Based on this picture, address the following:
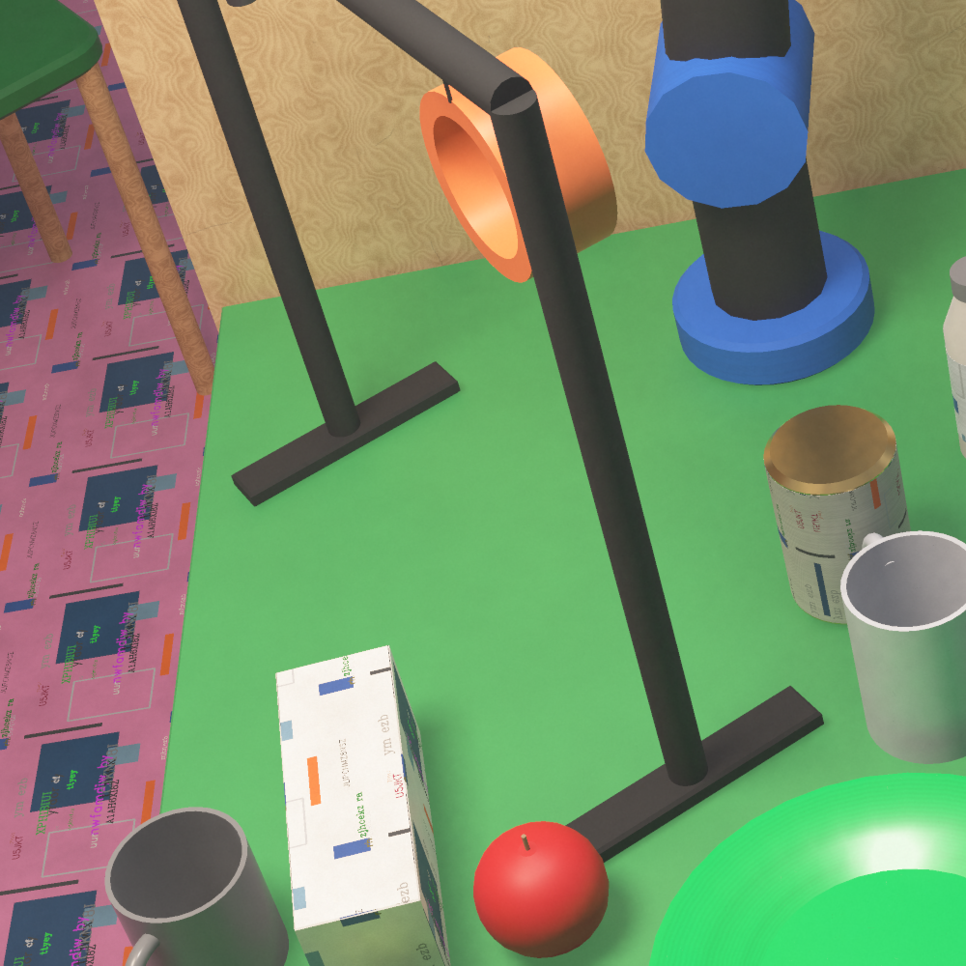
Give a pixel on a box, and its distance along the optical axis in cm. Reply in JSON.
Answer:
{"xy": [358, 816], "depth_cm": 137.6}

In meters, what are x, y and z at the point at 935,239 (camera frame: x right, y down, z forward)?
(0.303, -0.163, 1.751)

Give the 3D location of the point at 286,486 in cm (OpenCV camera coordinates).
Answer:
(-12.8, 0.2, 170.7)

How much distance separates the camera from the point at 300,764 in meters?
1.42

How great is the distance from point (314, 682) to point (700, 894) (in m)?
0.25

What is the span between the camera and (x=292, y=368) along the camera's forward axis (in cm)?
180.7

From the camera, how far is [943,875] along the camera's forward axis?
4.426ft

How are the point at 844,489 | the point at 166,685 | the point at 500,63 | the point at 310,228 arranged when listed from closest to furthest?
the point at 500,63, the point at 844,489, the point at 310,228, the point at 166,685

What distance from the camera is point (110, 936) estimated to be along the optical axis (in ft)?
7.71

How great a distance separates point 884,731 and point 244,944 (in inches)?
14.20

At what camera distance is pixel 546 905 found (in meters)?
1.33

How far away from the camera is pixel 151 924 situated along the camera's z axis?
4.423 ft

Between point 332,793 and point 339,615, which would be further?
point 339,615

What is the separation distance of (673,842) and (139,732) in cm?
121.1

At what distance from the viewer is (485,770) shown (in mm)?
1483

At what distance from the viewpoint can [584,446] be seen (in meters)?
1.27

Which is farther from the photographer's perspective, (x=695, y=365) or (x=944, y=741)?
(x=695, y=365)

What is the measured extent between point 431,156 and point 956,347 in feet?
1.28
